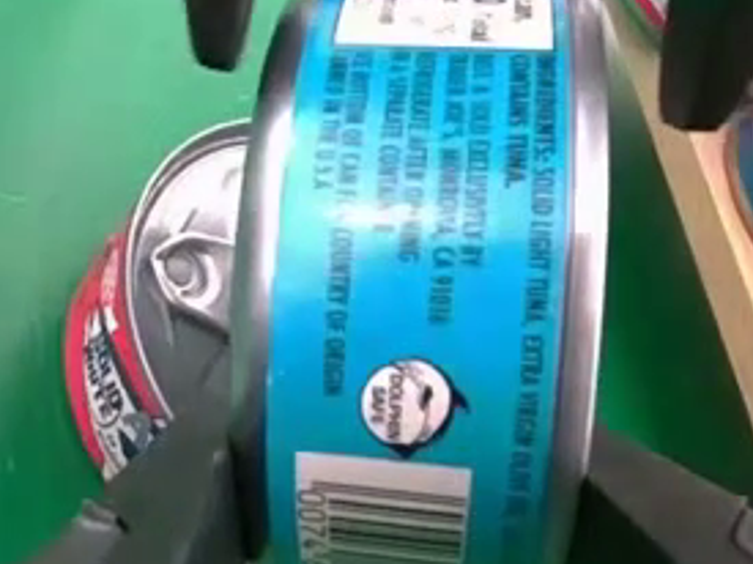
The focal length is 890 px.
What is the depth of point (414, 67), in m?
0.090
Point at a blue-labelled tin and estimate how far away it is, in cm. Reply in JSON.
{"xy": [425, 264], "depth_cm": 8.3}
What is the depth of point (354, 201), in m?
0.085
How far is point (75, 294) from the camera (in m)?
0.171
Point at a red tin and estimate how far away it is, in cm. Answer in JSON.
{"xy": [143, 329], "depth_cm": 14.3}
